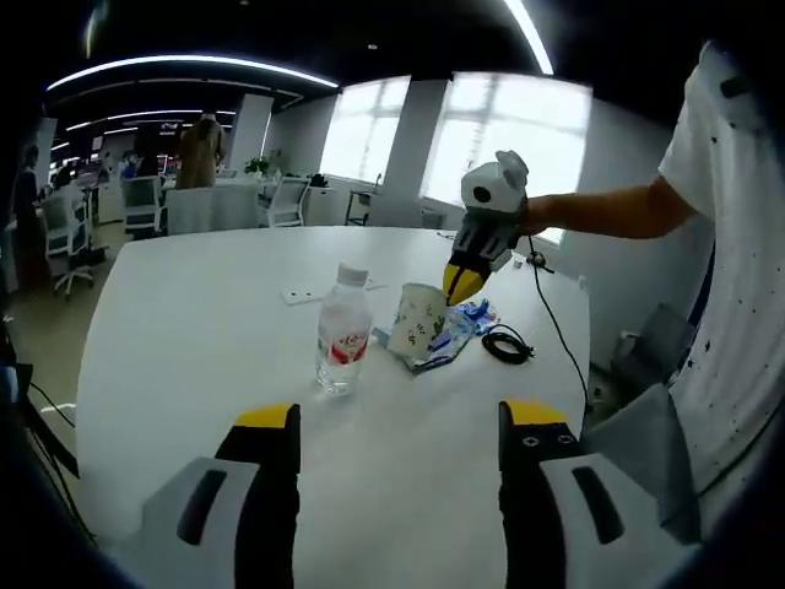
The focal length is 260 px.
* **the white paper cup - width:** 0.054 m.
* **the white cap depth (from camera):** 0.261 m.
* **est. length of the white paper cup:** 0.084 m.
